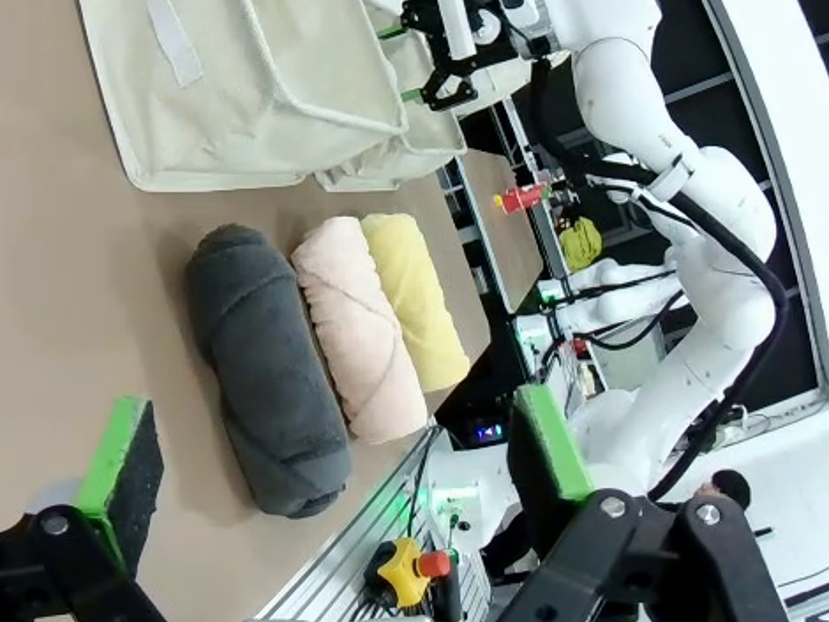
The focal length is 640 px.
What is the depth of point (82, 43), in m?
0.442
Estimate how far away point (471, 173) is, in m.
2.233
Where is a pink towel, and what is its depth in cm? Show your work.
Position in the image: (355, 321)
Edge pixels: (321, 226), (397, 438)
Apparent size = √((397 - 321)² + (438 - 226)²) = 225 px
Physical size ≈ 20.9 cm
Depth = focal length · physical size / apparent size = 640 · 20.9 / 225 = 59.4 cm
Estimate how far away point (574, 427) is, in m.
1.013
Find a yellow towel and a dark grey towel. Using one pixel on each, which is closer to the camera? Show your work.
Yellow towel: pixel (410, 282), depth ≈ 73.2 cm
Dark grey towel: pixel (284, 423), depth ≈ 41.4 cm
Compare the depths: 41.4 < 73.2
Answer: dark grey towel
